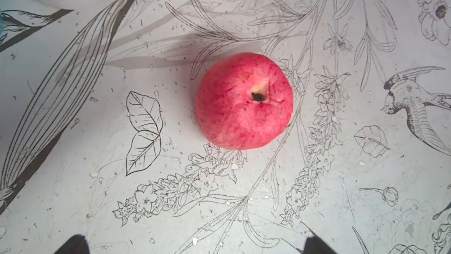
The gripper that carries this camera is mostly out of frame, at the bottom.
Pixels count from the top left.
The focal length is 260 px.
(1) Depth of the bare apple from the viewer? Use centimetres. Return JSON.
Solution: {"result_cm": 18.0}
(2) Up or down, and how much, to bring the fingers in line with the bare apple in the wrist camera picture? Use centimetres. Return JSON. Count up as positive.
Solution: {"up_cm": 0.8}
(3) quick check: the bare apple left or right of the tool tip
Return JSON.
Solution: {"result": "right"}
